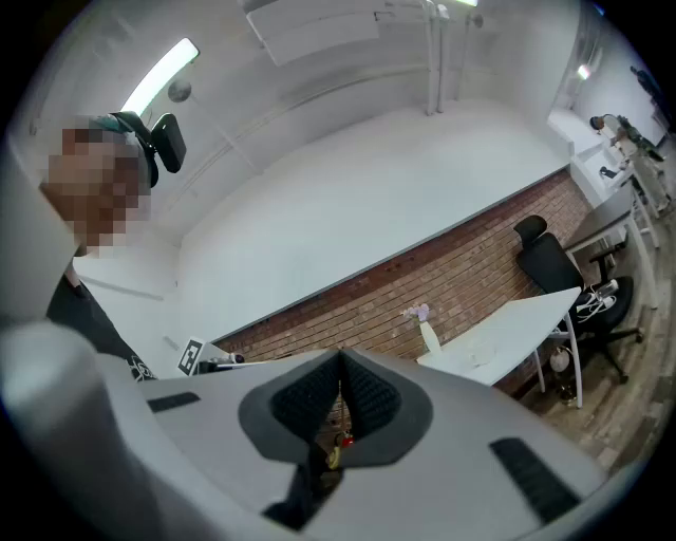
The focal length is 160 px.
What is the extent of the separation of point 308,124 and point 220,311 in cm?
225.4

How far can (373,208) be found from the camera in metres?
1.147

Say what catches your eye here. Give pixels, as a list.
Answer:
- cup [482,353]

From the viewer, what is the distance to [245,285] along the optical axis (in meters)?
1.278

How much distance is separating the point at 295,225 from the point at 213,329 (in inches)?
50.48

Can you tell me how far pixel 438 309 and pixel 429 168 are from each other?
115.0cm

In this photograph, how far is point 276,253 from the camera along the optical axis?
1.272 meters

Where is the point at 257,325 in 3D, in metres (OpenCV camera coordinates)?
(-0.748, 0.510, 1.311)

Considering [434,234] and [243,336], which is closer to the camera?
[434,234]

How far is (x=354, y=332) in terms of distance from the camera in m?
1.090

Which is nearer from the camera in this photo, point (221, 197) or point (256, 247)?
point (256, 247)

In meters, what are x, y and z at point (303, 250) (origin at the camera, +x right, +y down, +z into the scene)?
(-0.278, -0.146, 1.206)

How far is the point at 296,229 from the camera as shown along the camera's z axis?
128.3cm

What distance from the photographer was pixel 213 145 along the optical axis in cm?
125.9

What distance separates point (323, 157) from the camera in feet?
4.824

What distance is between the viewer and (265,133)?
4.590 feet

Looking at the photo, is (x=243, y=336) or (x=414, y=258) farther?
(x=243, y=336)

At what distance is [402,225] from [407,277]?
14.55 inches
